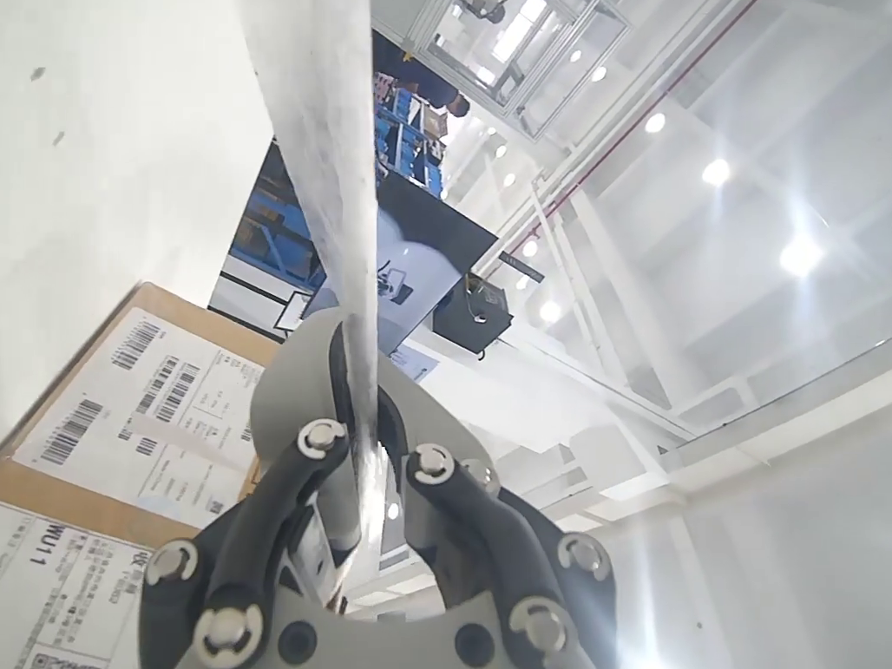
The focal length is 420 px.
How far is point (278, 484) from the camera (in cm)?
8.2
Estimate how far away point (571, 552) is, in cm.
7.3
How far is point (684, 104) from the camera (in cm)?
435.0
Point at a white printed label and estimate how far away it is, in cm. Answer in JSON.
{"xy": [148, 427], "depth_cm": 20.3}
